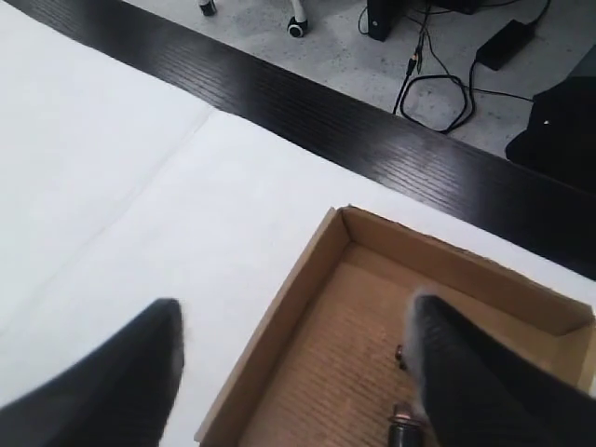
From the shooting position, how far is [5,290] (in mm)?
348

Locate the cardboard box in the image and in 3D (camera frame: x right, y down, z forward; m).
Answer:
(448, 271), at (0.090, 0.041, 0.278)

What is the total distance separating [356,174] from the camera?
0.35 m

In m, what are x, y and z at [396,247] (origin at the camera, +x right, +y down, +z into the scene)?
(0.061, 0.028, 0.290)

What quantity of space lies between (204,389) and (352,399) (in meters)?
0.09

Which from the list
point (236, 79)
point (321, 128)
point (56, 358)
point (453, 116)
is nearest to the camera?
point (56, 358)

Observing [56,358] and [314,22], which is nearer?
[56,358]

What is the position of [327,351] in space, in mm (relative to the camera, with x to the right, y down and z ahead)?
(17, 92, 285)

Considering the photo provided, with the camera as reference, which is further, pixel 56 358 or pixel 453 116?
pixel 453 116

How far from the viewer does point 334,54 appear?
1485 mm

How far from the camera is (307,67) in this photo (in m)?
1.48

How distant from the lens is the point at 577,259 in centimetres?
29.2

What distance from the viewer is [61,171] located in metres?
0.40

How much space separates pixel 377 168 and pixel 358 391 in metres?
0.16

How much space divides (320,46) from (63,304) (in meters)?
1.34

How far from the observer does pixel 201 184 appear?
366mm

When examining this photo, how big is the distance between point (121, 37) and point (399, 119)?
308mm

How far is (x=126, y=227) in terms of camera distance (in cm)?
35.8
